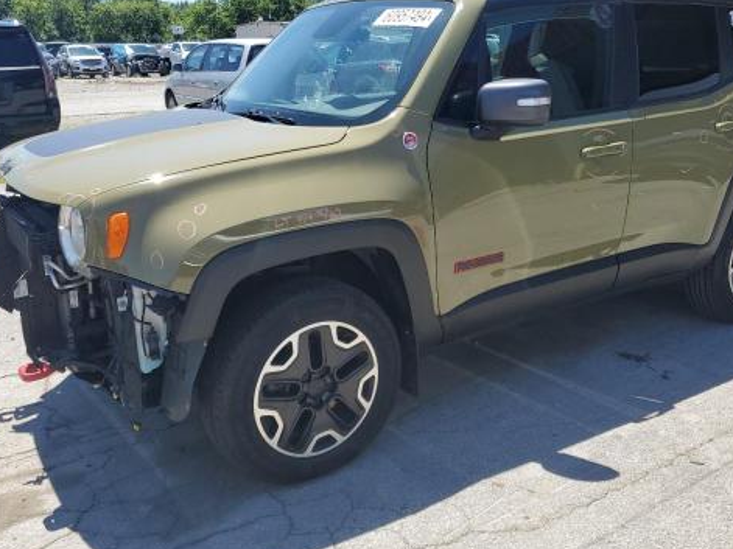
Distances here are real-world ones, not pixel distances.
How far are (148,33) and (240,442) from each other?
266ft

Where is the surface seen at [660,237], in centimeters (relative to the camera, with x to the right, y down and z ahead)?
(151, -19, 415)

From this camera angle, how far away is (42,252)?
10.2 ft

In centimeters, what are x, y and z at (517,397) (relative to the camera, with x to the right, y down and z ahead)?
(73, 59, 394)

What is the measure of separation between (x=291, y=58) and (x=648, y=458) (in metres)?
2.45

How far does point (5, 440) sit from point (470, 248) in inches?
86.8

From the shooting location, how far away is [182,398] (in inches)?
113

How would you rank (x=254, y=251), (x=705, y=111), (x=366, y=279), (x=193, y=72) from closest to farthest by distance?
(x=254, y=251), (x=366, y=279), (x=705, y=111), (x=193, y=72)

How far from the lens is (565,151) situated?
3602mm

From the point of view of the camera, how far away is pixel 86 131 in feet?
12.2

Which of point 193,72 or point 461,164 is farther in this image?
point 193,72

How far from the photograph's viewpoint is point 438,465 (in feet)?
11.0

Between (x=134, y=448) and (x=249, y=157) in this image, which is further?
(x=134, y=448)

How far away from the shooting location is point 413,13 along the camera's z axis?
3.54m

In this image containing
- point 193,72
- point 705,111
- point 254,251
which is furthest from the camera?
point 193,72

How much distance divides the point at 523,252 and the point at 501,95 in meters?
0.77

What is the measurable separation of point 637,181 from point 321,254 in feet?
5.84

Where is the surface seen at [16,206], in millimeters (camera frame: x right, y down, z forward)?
(-1402, -276, 3343)

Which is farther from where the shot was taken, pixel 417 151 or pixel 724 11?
pixel 724 11

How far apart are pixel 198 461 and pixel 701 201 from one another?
2819mm

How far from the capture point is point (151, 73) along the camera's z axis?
41397 mm

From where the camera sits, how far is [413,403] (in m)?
3.92

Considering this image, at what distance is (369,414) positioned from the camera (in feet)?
10.9
